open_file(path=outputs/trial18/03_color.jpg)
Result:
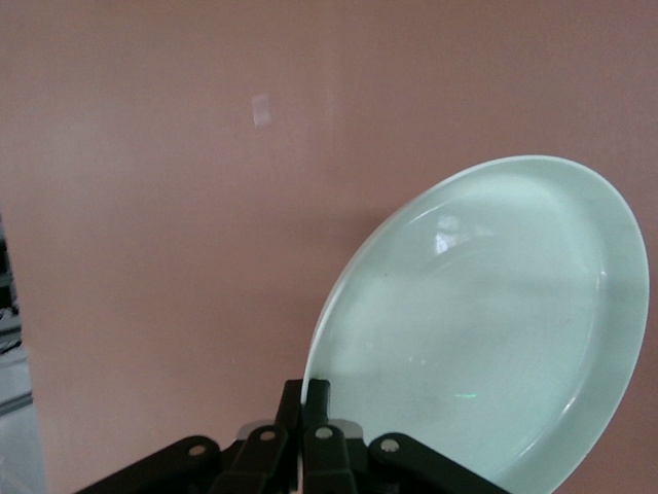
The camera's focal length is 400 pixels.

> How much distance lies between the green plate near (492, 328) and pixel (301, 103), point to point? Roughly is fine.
301 mm
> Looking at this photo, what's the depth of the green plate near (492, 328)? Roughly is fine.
171 mm
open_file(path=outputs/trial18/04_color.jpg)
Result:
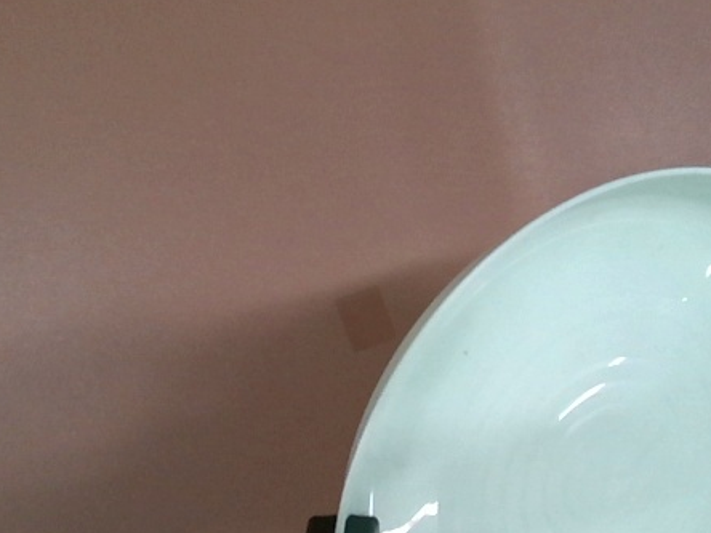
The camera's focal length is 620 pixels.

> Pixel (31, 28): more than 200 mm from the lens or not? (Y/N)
Y
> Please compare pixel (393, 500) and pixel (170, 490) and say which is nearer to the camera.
pixel (393, 500)
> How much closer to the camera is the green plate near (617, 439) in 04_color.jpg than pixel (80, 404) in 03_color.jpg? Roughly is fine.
579 mm
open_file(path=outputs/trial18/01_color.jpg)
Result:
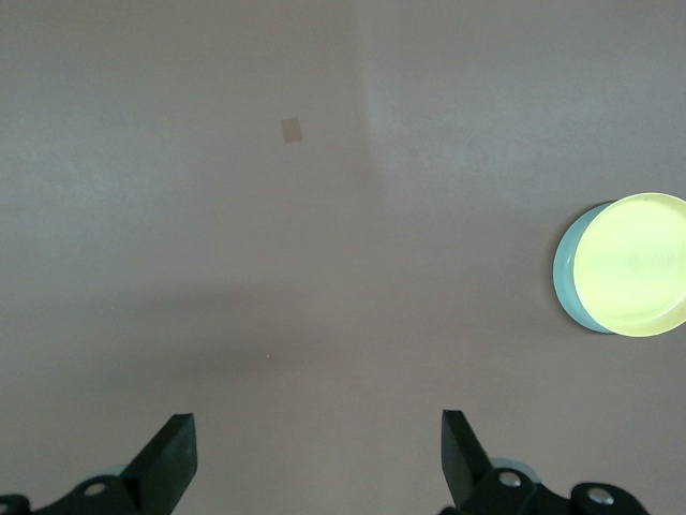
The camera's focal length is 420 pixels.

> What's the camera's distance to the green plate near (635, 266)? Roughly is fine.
539 mm
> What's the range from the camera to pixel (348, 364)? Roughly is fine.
574 mm
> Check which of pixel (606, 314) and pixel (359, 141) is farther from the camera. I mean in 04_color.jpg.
pixel (359, 141)
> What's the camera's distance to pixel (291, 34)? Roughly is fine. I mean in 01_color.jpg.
521 mm
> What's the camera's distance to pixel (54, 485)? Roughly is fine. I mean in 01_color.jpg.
597 mm
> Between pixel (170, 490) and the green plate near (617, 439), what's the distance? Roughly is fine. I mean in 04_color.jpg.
244 mm
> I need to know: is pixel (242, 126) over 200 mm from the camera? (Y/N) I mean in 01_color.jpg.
Y
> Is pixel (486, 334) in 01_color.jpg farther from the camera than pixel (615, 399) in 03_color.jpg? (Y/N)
Y
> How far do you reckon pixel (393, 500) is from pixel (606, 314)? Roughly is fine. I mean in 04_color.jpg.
72 mm
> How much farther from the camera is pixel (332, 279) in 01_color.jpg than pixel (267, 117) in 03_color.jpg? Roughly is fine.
144 mm
